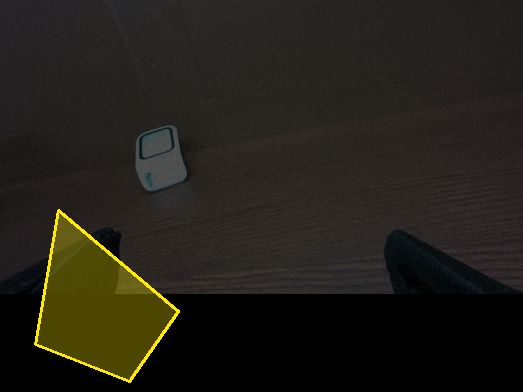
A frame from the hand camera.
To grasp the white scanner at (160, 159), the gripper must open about 0.093 meters.
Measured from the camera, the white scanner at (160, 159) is 0.509 meters away.
